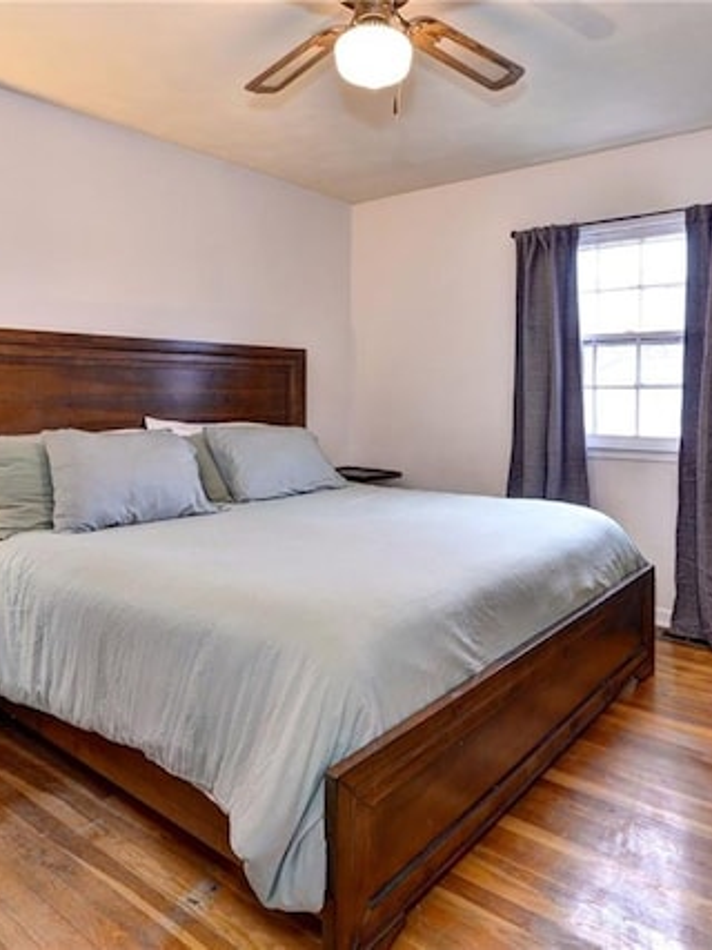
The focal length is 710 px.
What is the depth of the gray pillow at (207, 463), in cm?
321.7
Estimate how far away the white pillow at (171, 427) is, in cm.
346.7
